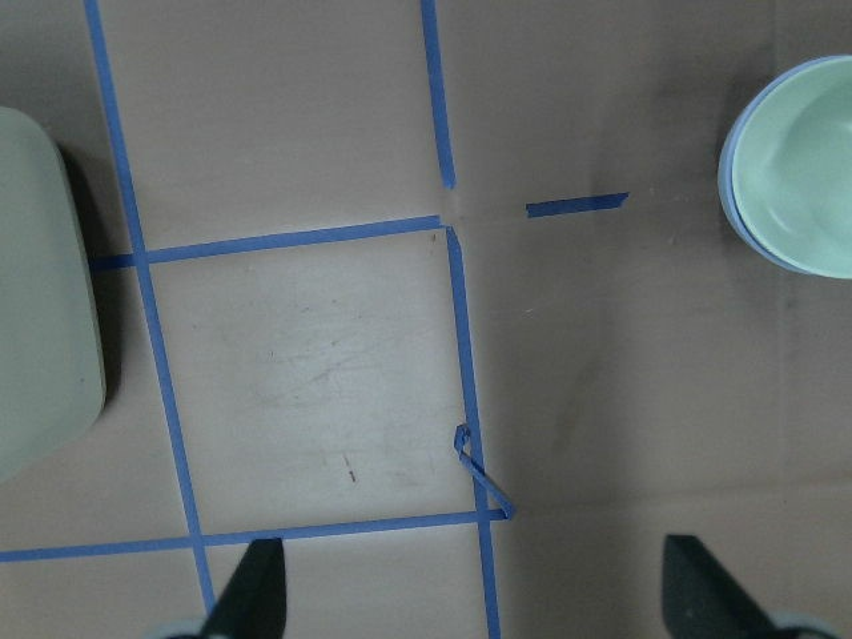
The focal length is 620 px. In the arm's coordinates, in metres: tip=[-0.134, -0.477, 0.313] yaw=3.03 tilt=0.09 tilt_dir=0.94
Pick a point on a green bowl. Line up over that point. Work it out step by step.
Green bowl: at (791, 179)
Going straight down, the gripper lands at: (465, 319)
Error right in the picture ≈ 0.227 m
Error up in the picture ≈ 0.104 m
Picture right, in the arm's axes = (cos(yaw), sin(yaw)) = (cos(3.03), sin(3.03)) = (-0.994, 0.111)
Picture up, in the arm's axes = (-sin(yaw), cos(yaw)) = (-0.111, -0.994)
Move = error right * picture right + error up * picture up = 0.227 * (-0.994, 0.111) + 0.104 * (-0.111, -0.994) = (-0.237, -0.078) m
Target = tip + move = (-0.134, -0.477) + (-0.237, -0.078) = (-0.371, -0.555) m
Distance to move = sqrt((-0.237)^2 + (-0.078)^2) = 0.250 m
Lined up before moving (within 0.02 m)? 0.250 >= 0.02, so no
